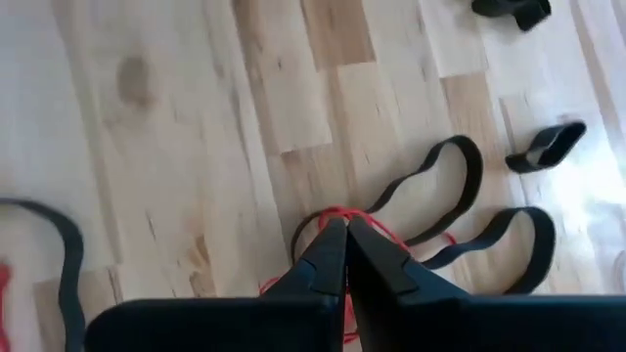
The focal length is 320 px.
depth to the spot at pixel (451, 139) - 21.0 cm.
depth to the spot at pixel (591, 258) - 23.4 cm.
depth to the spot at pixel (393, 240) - 20.4 cm.
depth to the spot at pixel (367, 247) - 7.9 cm.
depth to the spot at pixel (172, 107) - 18.6 cm.
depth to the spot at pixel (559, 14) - 25.2 cm.
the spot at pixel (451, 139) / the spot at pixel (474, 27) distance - 9.4 cm.
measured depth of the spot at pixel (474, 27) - 23.5 cm.
